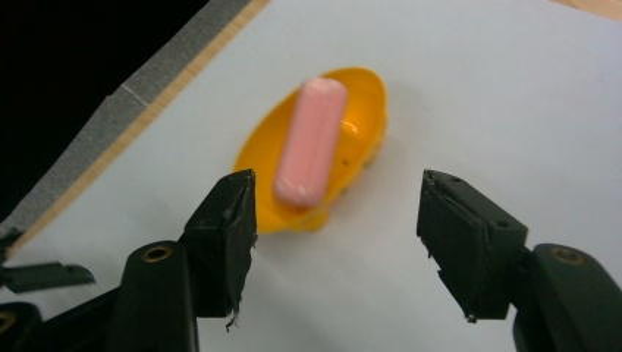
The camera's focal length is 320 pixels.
### Find a bowl and give the pixel.
(367, 110)

### Locate the pink sausage with one point.
(310, 138)

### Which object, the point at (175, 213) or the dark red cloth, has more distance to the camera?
I can't find the dark red cloth in this picture.

### Would the point at (44, 261) be more than 11 cm from the camera in this shot?
Yes

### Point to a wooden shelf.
I can't tell, because I don't see any wooden shelf.

### Let me know the depth of the point at (295, 163).
Measured from the camera, the point at (295, 163) is 19.0 cm away.

